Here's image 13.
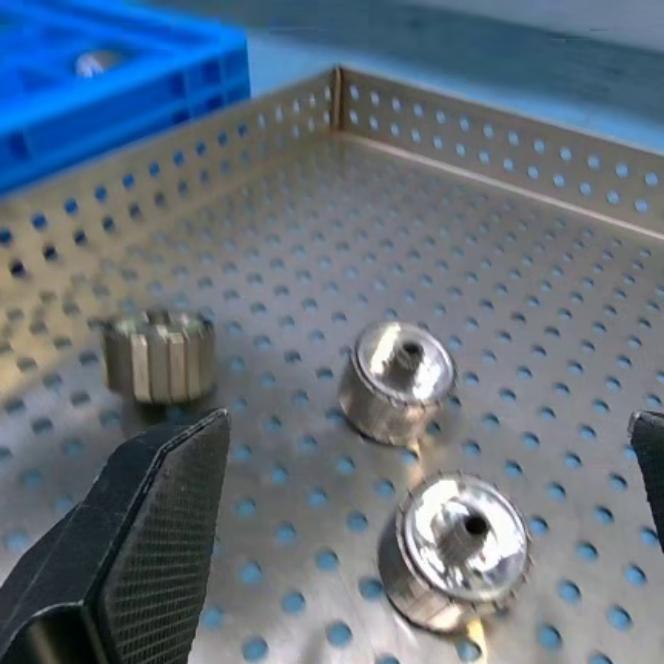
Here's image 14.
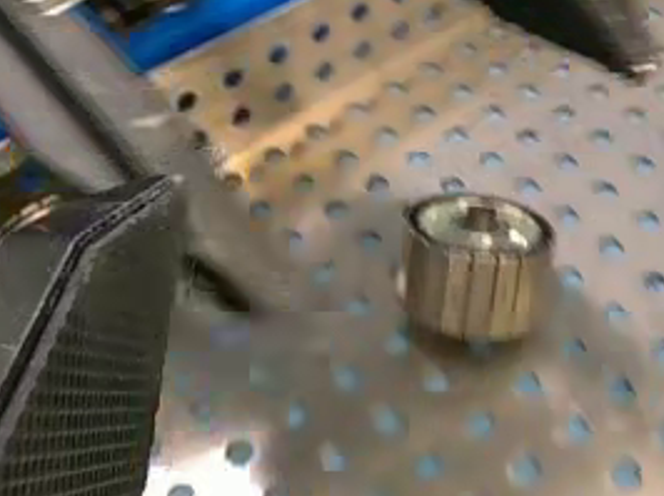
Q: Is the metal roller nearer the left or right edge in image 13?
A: left
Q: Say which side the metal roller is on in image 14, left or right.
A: right
